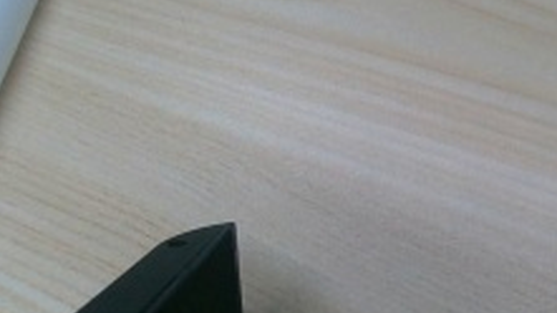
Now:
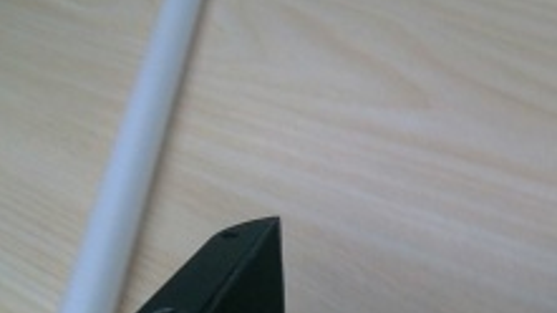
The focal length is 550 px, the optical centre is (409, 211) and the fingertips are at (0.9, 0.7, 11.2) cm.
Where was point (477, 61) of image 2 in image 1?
out of view
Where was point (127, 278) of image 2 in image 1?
out of view
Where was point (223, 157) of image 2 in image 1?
[96, 50]
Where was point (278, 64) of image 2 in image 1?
out of view
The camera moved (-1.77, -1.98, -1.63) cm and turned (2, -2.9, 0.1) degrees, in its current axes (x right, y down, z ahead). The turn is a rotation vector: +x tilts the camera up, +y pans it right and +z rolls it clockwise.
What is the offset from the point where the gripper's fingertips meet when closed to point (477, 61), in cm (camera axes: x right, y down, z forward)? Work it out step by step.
Match in image 1: out of view, so can't triangulate
Depth by eye ≈ 17.3 cm
Right of the camera = (x - centre x) · depth / focal length = (477 - 409) · 17.3 / 550 = 2.1 cm
Down from the camera = (y - centre y) · depth / focal length = (61 - 211) · 17.3 / 550 = -4.7 cm
Offset = (right, down, depth) - fingertips = (2.1, -4.7, 17.3) - (0.9, 0.7, 11.2) = (1.2, -5.4, 6.1) cm
Between the fingers? no
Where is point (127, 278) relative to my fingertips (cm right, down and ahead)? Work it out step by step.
Match in image 1: out of view, so can't triangulate
Depth by eye ≈ 13.8 cm
Right of the camera = (x - centre x) · depth / focal length = (127 - 409) · 13.8 / 550 = -7.1 cm
Down from the camera = (y - centre y) · depth / focal length = (278 - 211) · 13.8 / 550 = 1.7 cm
Offset = (right, down, depth) - fingertips = (-7.1, 1.7, 13.8) - (0.9, 0.7, 11.2) = (-8.0, 1.0, 2.6) cm
Between the fingers? no
